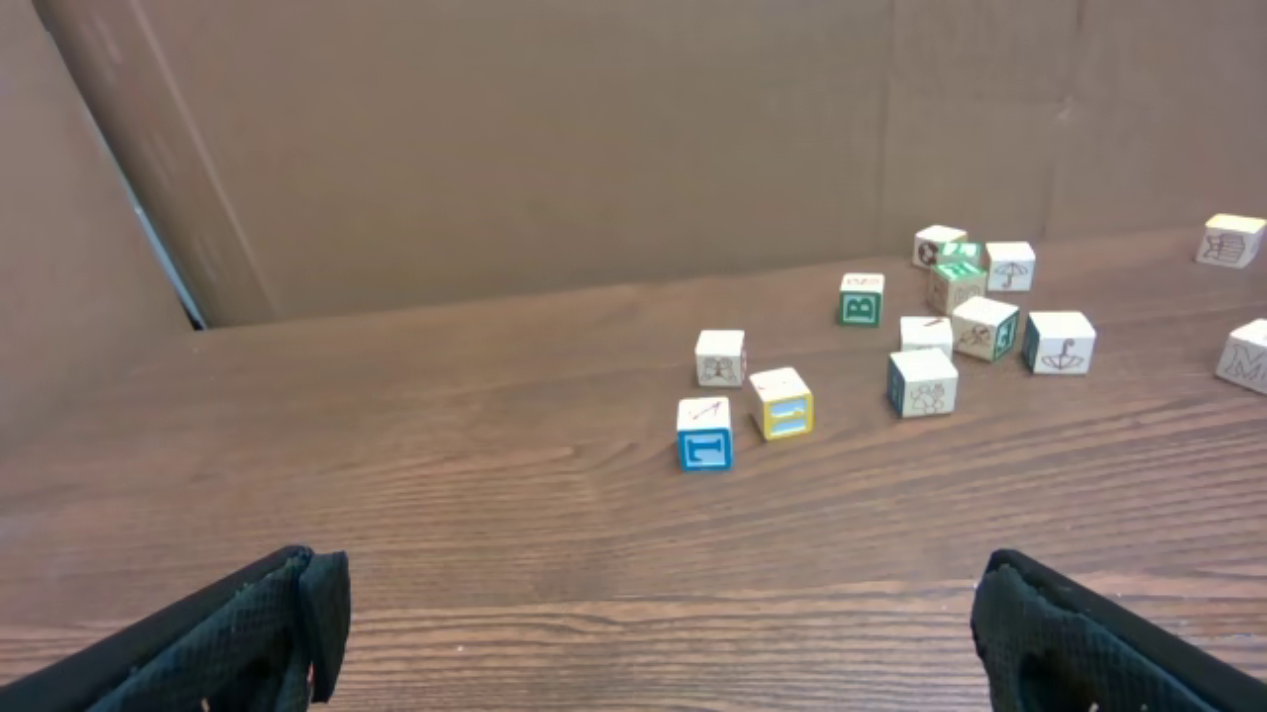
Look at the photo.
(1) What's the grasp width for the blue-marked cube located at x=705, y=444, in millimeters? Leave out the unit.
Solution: 30
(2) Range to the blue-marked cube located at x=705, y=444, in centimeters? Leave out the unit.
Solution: 36.5
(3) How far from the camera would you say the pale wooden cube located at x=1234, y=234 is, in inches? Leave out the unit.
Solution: 18.9
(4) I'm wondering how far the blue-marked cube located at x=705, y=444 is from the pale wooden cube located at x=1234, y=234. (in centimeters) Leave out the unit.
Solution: 45.1
